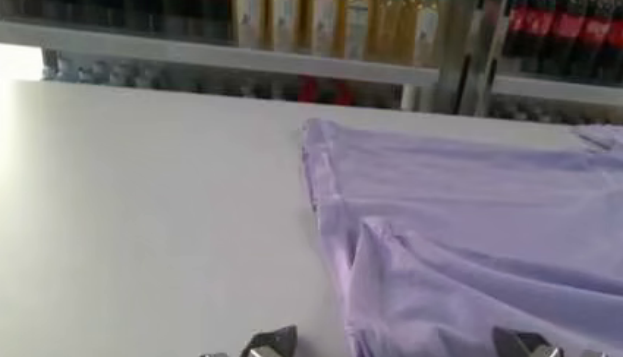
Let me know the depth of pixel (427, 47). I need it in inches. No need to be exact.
Maybe 41 inches.
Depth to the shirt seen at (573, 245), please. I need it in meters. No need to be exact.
Roughly 0.32 meters from the viewpoint.
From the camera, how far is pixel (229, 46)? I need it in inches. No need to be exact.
Approximately 40 inches.
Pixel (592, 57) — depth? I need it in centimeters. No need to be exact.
Looks like 107 centimeters.
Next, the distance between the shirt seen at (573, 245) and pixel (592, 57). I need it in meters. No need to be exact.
That's roughly 0.94 meters.
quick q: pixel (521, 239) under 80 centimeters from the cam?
yes
